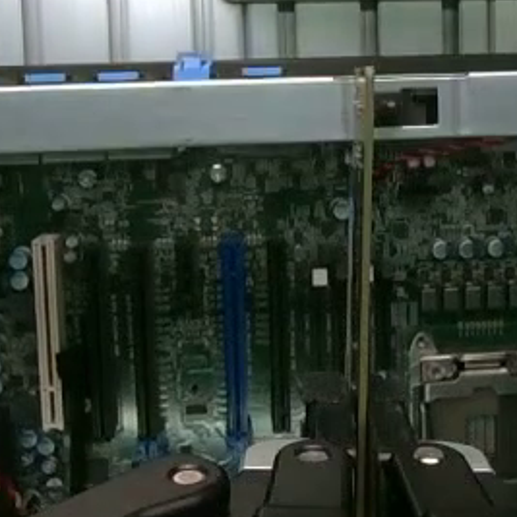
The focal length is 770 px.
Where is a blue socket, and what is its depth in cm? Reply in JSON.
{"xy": [233, 334], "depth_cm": 35.2}
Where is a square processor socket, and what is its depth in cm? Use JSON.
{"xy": [481, 374], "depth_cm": 36.5}
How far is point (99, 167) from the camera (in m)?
0.349
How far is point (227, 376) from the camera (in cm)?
35.2
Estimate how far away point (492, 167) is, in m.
0.362
